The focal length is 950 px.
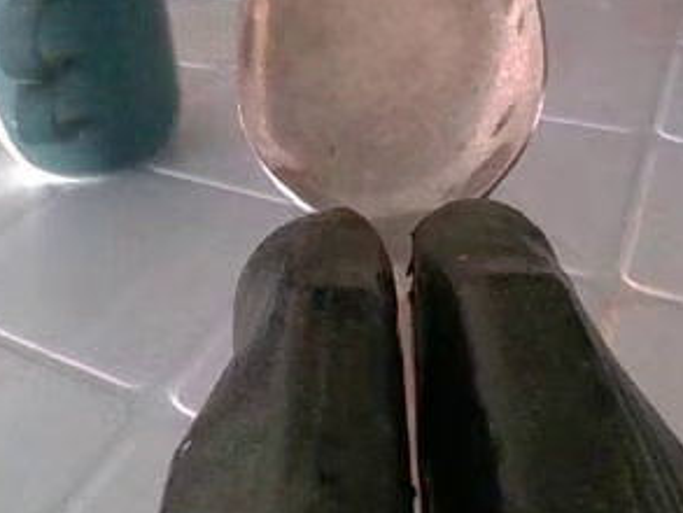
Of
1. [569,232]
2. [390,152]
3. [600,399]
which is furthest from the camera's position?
[569,232]

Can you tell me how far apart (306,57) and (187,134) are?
280 mm

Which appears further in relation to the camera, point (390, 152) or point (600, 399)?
point (390, 152)

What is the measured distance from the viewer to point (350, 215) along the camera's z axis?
0.326ft

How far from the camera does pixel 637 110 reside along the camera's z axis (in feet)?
1.269

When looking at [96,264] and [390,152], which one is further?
[96,264]

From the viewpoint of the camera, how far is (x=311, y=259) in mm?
83

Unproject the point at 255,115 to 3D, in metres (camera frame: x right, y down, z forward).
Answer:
(-0.012, -0.020, 0.132)

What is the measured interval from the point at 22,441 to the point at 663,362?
16.5 centimetres

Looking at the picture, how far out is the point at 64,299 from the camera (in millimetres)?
297

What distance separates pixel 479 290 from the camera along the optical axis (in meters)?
0.076

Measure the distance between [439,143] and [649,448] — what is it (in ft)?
0.215

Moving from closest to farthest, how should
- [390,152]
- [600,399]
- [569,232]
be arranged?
1. [600,399]
2. [390,152]
3. [569,232]

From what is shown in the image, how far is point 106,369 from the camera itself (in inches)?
10.37

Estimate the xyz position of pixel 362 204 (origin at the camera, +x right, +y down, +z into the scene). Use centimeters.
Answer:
(0.3, -0.7, 12.6)

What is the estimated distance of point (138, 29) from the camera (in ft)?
1.127

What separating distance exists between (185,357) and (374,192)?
0.151 m

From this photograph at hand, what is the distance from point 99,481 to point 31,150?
178 mm

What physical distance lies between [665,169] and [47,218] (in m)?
0.227

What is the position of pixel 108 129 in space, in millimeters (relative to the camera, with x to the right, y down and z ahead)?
(-90, -49, 357)

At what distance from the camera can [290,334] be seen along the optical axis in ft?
0.237

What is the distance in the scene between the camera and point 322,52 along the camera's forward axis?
12.8cm

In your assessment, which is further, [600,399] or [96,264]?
[96,264]
